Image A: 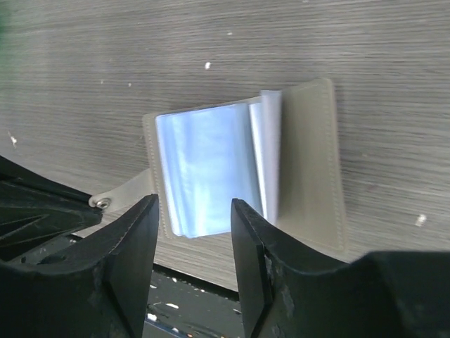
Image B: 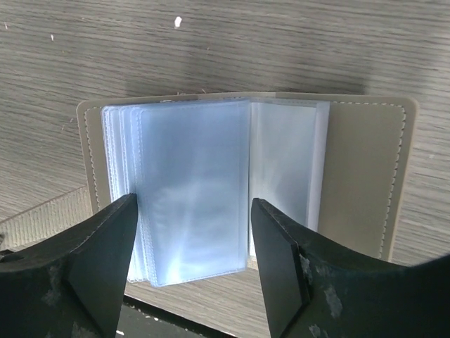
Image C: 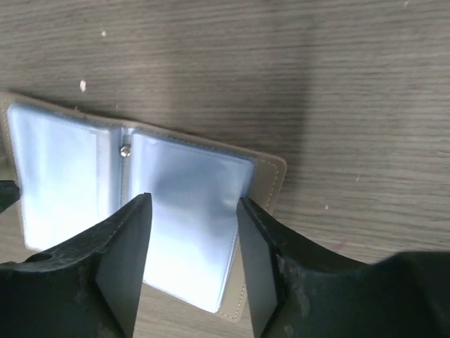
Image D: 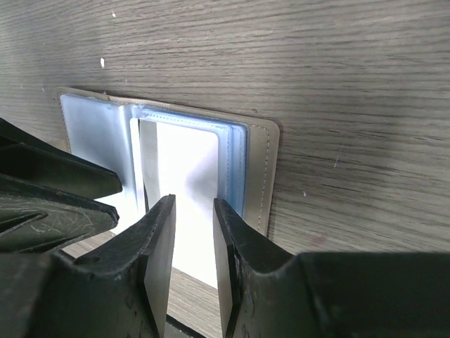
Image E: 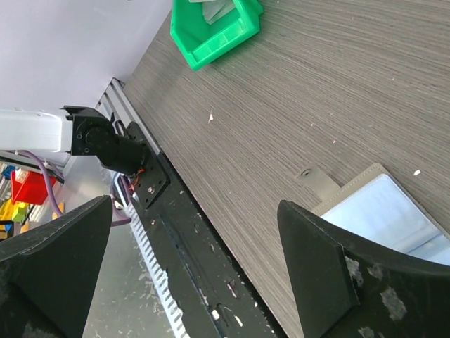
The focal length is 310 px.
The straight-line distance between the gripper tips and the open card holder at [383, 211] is 19.2 cm.
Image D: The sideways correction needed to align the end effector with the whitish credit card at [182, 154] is 0.4 cm left.
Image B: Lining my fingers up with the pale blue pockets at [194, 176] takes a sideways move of 0.1 cm right.
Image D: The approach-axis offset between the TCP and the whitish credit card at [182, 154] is 2.2 cm.
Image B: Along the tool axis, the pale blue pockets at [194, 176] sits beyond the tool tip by 0.9 cm.
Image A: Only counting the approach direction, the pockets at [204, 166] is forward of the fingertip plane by 6.8 cm.
